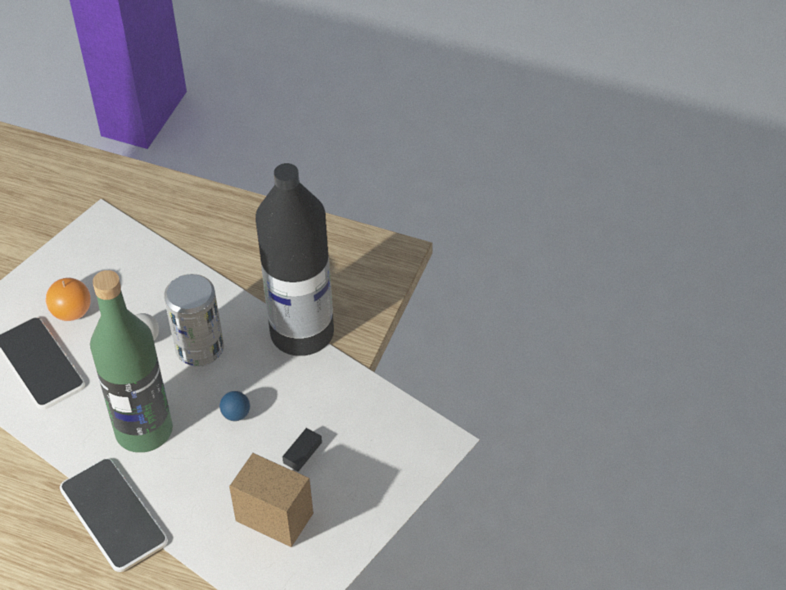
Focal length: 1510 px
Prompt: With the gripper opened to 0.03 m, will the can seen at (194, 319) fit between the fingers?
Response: no

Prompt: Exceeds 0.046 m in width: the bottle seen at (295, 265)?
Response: yes

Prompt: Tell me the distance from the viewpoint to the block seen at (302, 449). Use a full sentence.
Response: From the viewpoint of this photo, the block seen at (302, 449) is 1.92 m away.

